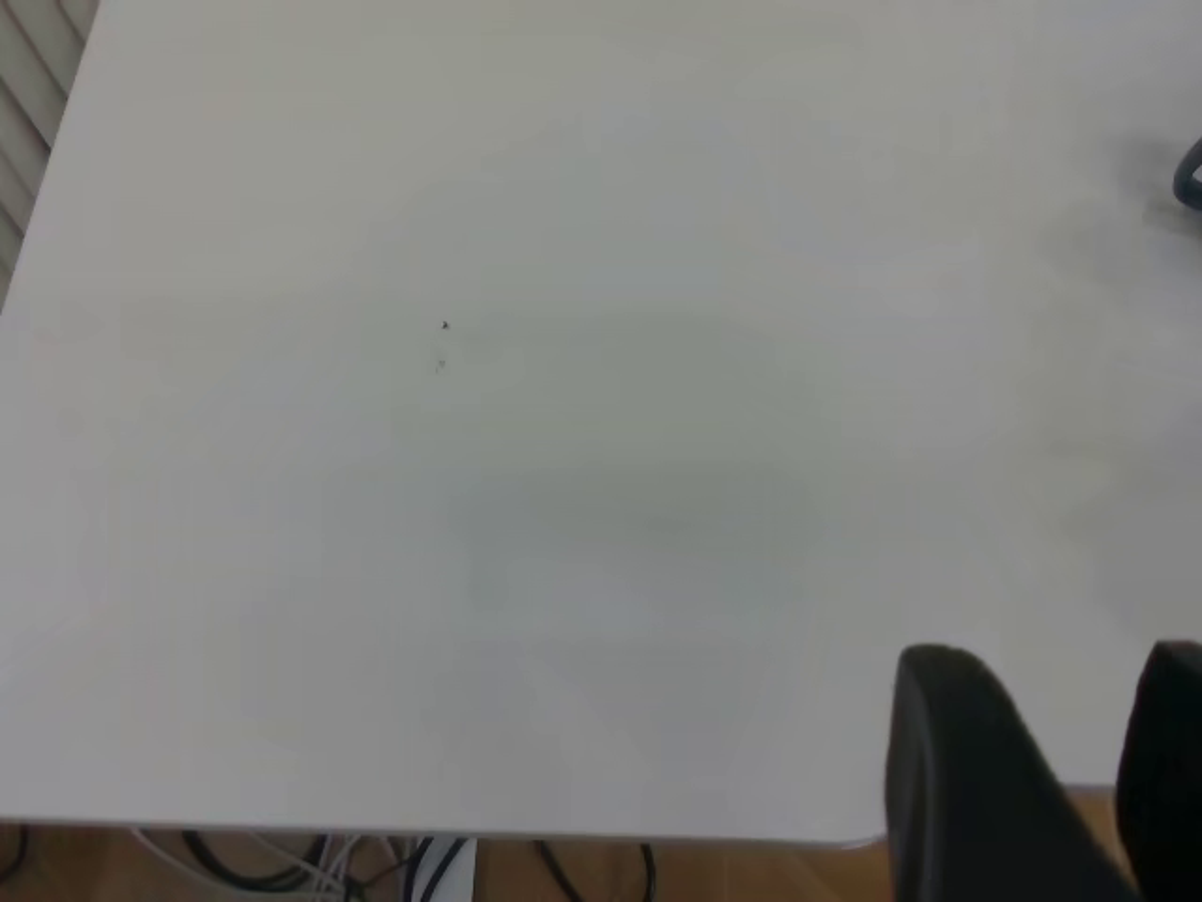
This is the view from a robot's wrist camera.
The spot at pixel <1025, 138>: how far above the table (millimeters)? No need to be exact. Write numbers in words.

zero millimetres

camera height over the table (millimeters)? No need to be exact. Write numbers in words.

four hundred fifty-one millimetres

